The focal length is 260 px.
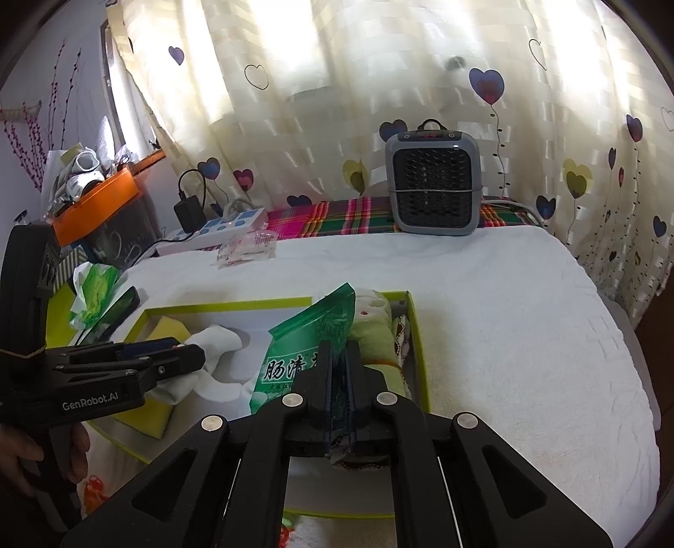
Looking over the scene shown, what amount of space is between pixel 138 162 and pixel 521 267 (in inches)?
31.97

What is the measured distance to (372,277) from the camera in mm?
264

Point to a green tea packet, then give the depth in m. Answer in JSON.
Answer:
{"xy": [295, 363], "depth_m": 0.136}

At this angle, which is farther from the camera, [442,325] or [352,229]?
[352,229]

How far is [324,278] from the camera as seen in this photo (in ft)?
0.903

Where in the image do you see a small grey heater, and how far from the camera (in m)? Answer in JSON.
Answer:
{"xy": [434, 186], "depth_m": 0.275}

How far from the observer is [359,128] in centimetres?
36.4

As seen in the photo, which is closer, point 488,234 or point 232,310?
point 232,310

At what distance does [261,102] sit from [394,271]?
33.9 centimetres

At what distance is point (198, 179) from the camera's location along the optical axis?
0.430 meters

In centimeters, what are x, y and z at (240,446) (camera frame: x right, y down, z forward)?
(-2.8, 4.8, 6.2)

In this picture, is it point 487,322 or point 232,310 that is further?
point 232,310

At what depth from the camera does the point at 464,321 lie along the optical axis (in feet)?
0.640

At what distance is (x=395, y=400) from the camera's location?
7.6 centimetres

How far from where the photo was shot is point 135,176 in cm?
47.2

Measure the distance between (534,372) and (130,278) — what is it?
0.592m

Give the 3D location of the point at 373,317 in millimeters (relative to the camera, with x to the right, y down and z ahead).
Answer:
(23, 20, 154)

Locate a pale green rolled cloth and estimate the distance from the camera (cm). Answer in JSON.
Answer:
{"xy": [375, 337], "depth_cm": 14.2}

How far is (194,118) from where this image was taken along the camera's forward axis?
36.0 cm

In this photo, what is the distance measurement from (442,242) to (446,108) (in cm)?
23.3
